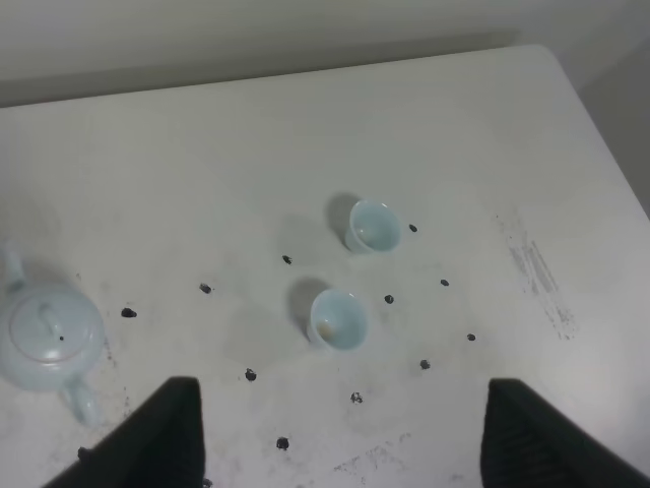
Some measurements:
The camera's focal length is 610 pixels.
If the teapot at <51, 325> were pushed directly toward the centre of the photo, which way would it move in the image, left or right? Return JSON.
Answer:
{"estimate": "right"}
Ignoring the half of the frame that the teapot at <51, 325> is in, which half remains to look at, left or right? Return JSON.
Answer:
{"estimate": "right"}
